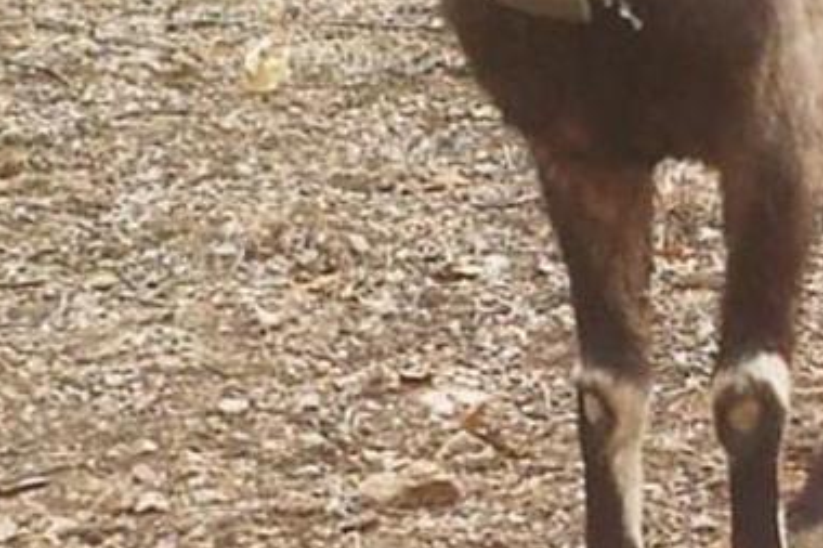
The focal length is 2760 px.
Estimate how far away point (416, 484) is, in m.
4.949
